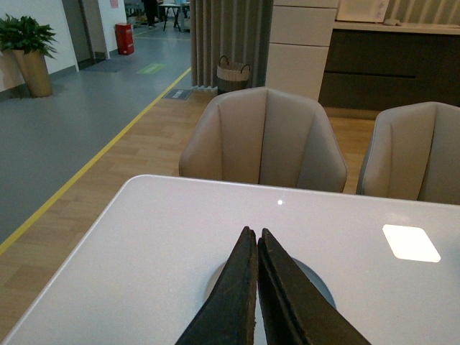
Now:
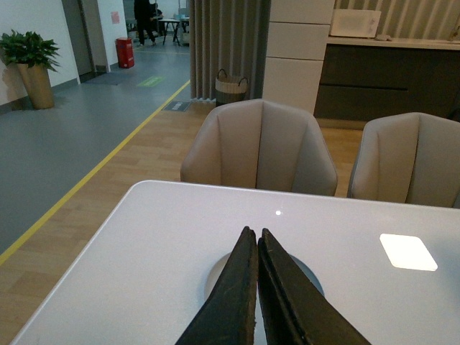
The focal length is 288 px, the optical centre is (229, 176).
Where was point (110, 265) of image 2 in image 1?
[100, 269]
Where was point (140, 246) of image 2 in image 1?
[134, 247]
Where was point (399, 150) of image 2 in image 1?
[413, 142]
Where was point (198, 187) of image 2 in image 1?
[198, 182]
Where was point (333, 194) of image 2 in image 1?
[342, 190]
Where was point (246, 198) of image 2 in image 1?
[249, 193]
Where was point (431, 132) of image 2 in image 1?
[448, 123]
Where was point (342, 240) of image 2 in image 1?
[353, 241]
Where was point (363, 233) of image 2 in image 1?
[375, 233]
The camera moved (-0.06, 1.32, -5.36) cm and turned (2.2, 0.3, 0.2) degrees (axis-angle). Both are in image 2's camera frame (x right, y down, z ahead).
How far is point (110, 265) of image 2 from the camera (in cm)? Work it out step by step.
In image 1: (100, 269)
Lens distortion: small
With the camera's turn undone = (100, 269) rotated by (-2.2, -0.3, -0.2) degrees = (97, 282)
Shift in y = 282 - 265 = 17 px
Pixels from centre = 282 - 176 = 106 px
Depth = (focal length * move down - pixels from centre * move ahead) / shift = (288 * 1.32 - 106 * (-5.36)) / 17 = (380.16 - (-568.16)) / 17 = 948.32 / 17 = 55.8 cm
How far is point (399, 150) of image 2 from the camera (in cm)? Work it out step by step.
In image 1: (413, 142)
Lens distortion: small
With the camera's turn undone = (413, 142) rotated by (-2.2, -0.3, -0.2) degrees = (410, 153)
Shift in x = 410 - 399 = 11 px
Pixels from centre = 410 - 229 = 181 px
Depth = (focal length * move right - pixels from centre * move ahead) / shift = (288 * (-0.06) - 181 * (-5.36)) / 11 = (-17.28 - (-970.16)) / 11 = 952.88 / 11 = 86.6 cm
